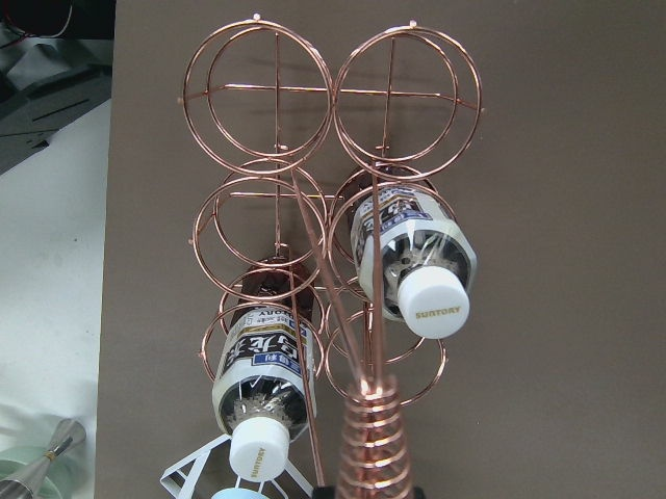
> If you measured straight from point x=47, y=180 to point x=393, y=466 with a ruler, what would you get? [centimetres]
Straight-line distance, point x=47, y=180 to point x=393, y=466: 50.8 centimetres.
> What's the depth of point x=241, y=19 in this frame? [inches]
Point x=241, y=19 is at a depth of 15.2 inches.
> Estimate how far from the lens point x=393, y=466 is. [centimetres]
Point x=393, y=466 sits 18.3 centimetres from the camera.
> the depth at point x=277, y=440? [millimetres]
From the viewpoint of this photo, point x=277, y=440 is 257 millimetres away.
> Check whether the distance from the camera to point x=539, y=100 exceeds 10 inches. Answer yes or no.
Yes
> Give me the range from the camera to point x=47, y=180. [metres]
Along the camera's viewing axis, point x=47, y=180 is 0.529 metres out.
